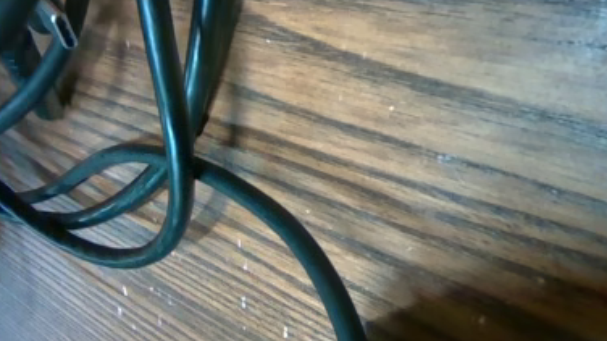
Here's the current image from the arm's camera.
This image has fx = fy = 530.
Estimate the real-world distance between the surface at (575, 117) and the surface at (302, 202). In cm, please. Answer: 5.2 centimetres
Please compare the surface at (594, 123) and the surface at (16, 239) and say which is nearer to the camera. Answer: the surface at (594, 123)
which of the surface at (26, 178) and the surface at (575, 117) does the camera see from farther away Answer: the surface at (26, 178)
